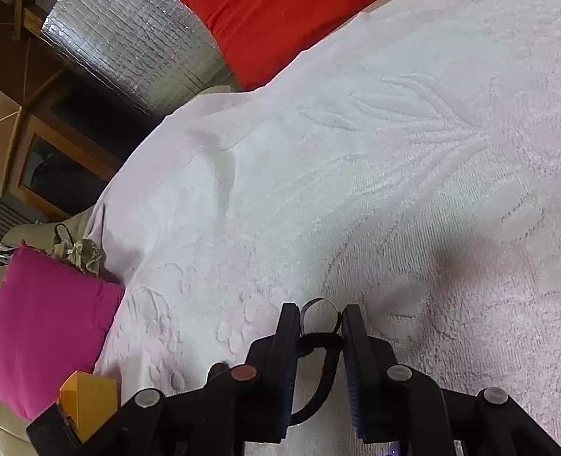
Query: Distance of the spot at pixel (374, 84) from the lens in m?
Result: Around 0.275 m
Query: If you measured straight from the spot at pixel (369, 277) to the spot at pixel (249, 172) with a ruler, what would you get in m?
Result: Around 0.227 m
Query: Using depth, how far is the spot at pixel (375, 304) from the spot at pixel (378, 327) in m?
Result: Around 0.014 m
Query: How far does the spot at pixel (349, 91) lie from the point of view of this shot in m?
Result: Around 0.299 m
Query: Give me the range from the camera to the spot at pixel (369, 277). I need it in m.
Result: Around 0.179 m
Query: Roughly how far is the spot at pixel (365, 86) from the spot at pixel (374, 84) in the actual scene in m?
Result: Around 0.011 m
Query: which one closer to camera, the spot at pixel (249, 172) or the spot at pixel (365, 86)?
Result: The spot at pixel (365, 86)
